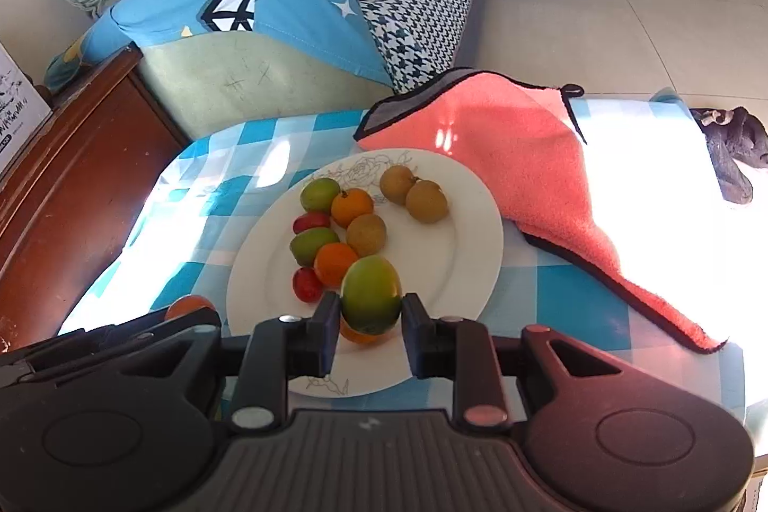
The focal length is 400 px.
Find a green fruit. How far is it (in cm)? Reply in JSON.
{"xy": [372, 295], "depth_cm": 13.4}
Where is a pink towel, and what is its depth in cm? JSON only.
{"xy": [506, 149], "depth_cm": 26.1}
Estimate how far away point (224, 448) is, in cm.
4.9
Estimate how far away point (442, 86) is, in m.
0.34
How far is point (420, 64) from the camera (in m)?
0.48
